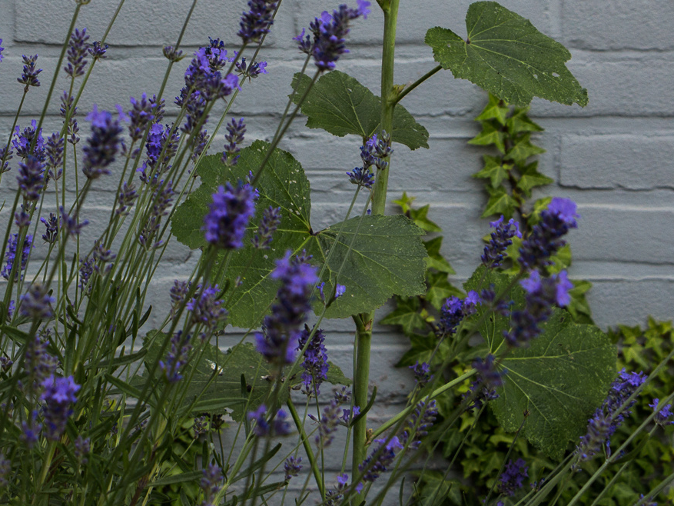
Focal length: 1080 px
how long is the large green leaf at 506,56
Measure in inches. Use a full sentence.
In the real world, the longest dimension of the large green leaf at 506,56 is about 4.7 in.
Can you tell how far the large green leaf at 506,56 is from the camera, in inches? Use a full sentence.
The distance between the lens and the large green leaf at 506,56 is 30.5 in.
